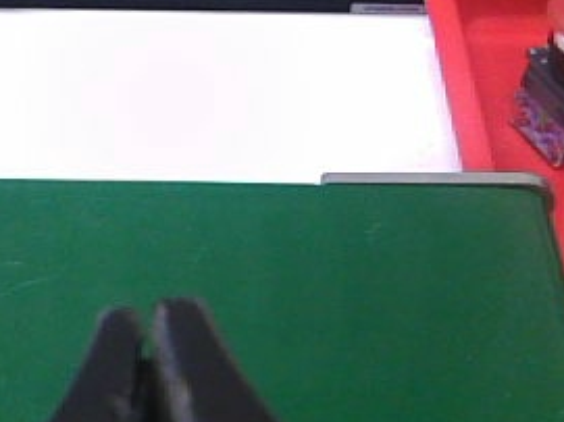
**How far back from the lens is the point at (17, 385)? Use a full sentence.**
Relative to the camera, the point at (17, 385) sits at a depth of 31.0 cm.

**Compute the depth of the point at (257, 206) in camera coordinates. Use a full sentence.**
In this image, the depth of the point at (257, 206) is roughly 35.7 cm.

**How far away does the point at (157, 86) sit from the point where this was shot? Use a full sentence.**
The camera's distance to the point at (157, 86) comes out to 48.9 cm.

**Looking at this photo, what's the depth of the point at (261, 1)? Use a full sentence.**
The point at (261, 1) is at a depth of 52.9 cm.

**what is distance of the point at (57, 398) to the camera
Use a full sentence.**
The point at (57, 398) appears at a camera distance of 30.8 cm.

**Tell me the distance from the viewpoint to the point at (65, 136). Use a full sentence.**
The camera's distance to the point at (65, 136) comes out to 46.5 cm.

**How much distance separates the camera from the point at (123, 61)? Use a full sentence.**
The distance from the camera to the point at (123, 61) is 49.9 cm.

